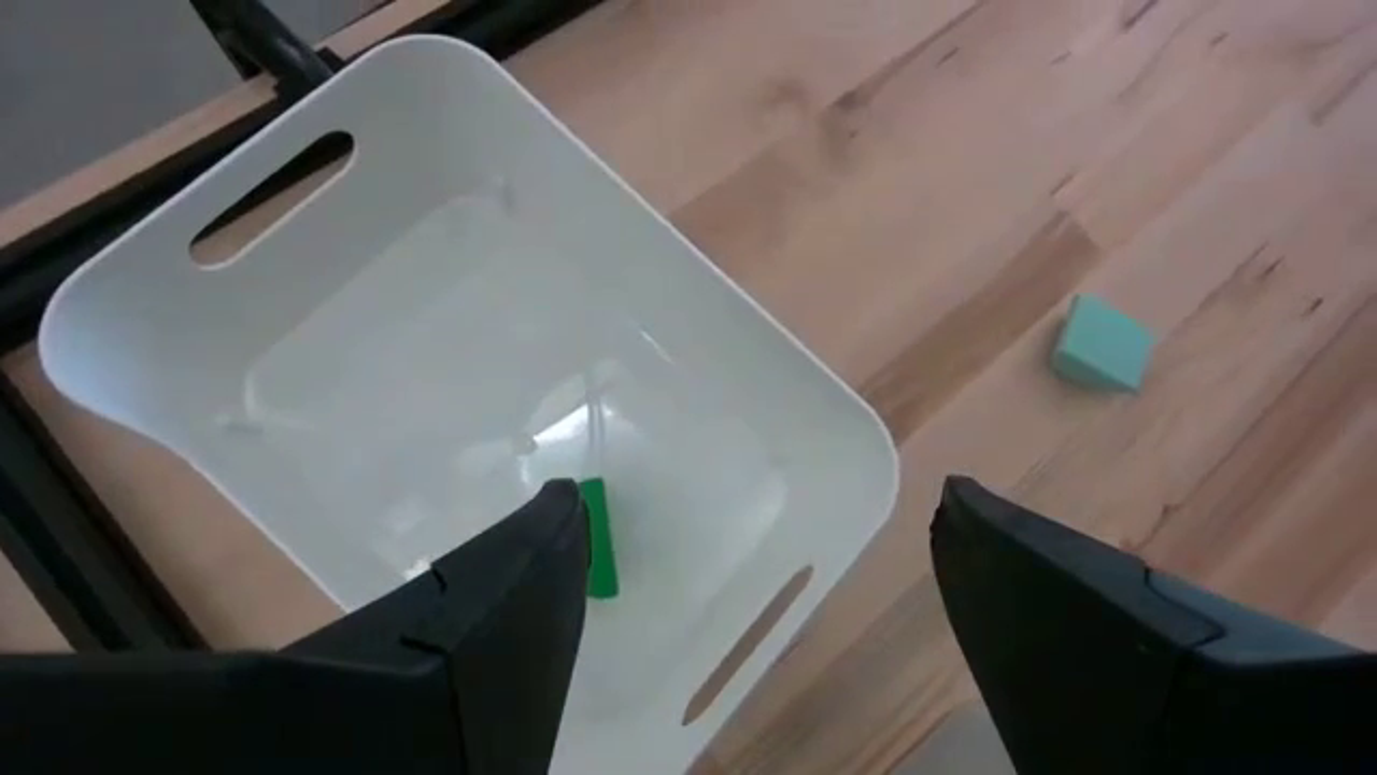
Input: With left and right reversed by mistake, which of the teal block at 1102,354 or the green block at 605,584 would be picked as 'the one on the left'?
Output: The teal block.
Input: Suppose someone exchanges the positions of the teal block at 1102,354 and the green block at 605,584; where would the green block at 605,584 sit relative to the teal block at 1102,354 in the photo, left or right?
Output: Right.
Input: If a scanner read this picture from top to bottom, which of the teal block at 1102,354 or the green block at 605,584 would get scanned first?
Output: The teal block.
